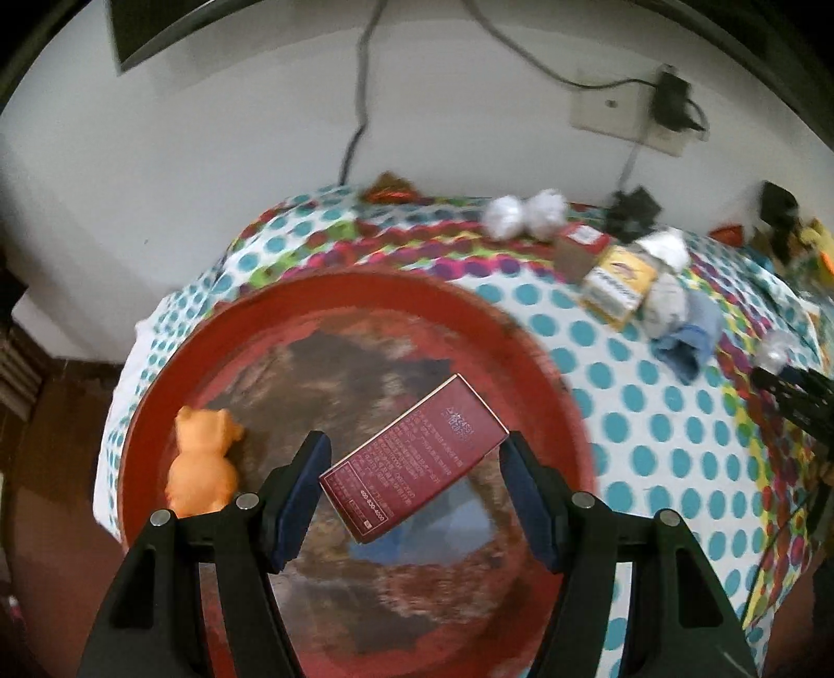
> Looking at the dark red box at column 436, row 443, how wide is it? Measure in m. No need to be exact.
0.03 m
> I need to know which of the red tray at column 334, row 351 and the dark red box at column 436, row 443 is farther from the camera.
The red tray
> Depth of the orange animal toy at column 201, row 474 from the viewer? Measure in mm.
156 mm
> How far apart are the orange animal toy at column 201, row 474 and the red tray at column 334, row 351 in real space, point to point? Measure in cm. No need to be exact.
14 cm
